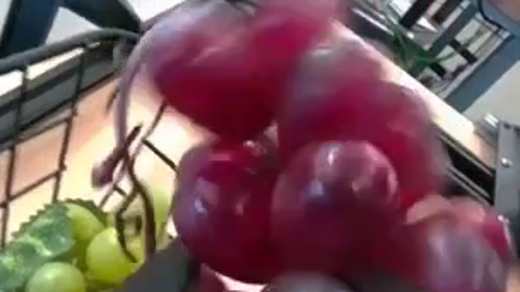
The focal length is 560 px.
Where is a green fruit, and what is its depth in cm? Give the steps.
Location: (59, 286)
Edges: (24, 291), (86, 291)
Size in the image = 86 − 24 = 62 px
Actual size ≈ 1.7 cm
Depth = focal length × actual size ÷ size in the image = 560 × 1.7 ÷ 62 = 15.4 cm
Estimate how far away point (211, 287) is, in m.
0.090
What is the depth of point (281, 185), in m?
0.085
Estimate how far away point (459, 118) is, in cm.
61.6
